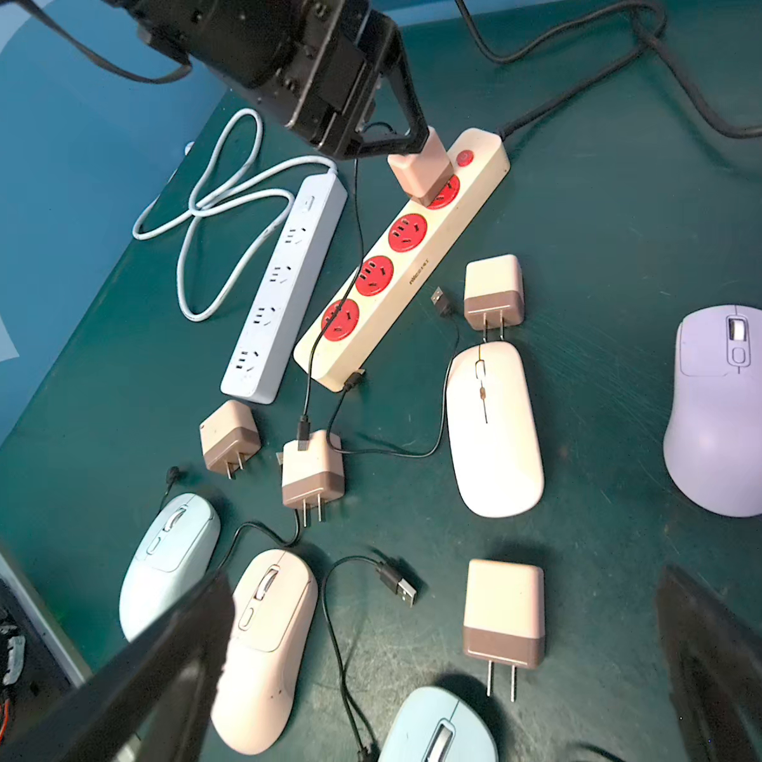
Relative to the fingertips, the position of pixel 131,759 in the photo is lower.
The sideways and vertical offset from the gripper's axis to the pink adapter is 0.5 inches left and 2.5 inches up.
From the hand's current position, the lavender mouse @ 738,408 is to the right.
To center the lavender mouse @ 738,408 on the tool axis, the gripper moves 6.2 inches right and 1.2 inches down.
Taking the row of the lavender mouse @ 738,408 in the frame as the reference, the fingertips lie below it.
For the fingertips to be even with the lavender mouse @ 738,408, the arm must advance 5.1 inches.
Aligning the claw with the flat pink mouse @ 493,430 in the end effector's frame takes 1.5 inches right and 2.8 inches down.
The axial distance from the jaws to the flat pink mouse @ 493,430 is 6.6 inches.
